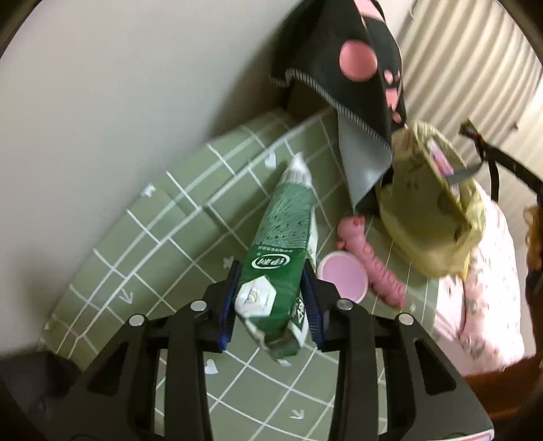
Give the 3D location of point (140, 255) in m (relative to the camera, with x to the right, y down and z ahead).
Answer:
(-0.109, 0.031, 0.151)

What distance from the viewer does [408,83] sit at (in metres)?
1.296

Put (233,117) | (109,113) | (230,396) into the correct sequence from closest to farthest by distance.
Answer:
(109,113) → (230,396) → (233,117)

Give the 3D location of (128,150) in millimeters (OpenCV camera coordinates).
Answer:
(-103, -50, 122)

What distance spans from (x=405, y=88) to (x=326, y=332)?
2.179m

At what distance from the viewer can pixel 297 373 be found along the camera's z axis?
161 millimetres

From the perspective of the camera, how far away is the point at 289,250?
11.1 cm

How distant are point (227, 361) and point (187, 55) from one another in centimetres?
25.2

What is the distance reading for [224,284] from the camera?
0.309ft

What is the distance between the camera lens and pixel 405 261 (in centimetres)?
27.6

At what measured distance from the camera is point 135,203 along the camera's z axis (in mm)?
150

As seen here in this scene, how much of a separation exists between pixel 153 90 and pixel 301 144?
150 mm

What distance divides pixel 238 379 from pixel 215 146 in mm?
222

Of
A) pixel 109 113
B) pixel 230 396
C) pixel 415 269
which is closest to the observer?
pixel 109 113

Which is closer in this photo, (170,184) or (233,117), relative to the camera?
(170,184)

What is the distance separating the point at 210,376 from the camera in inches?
5.61

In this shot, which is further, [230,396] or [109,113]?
[230,396]

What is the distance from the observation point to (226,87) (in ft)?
0.555

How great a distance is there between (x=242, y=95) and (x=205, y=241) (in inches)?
6.27

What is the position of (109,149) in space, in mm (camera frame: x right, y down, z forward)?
(-108, -47, 105)

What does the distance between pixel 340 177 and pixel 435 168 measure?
13.7cm

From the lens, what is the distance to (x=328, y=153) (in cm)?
22.4

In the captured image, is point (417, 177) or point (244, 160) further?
point (417, 177)
